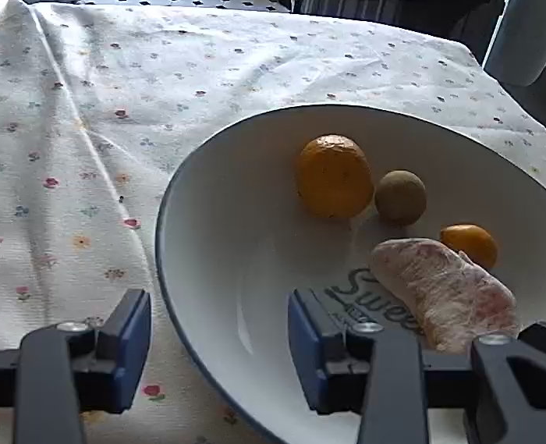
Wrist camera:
Question: Tell me: point [509, 345] or point [274, 371], which is nearer the camera?
Answer: point [509, 345]

Question: Point [317, 168] vs point [518, 48], which is nearer the lens?
Answer: point [317, 168]

Question: Can you tell how far point [460, 193] is from the camera, in inches?
Answer: approximately 11.5 inches

Question: Is point [192, 53] nearer than 7 inches to the camera or not? Return a boolean.
Answer: false

Question: What's the length of the vector from point [509, 345] to point [460, 193], in inches?
Answer: approximately 8.1 inches

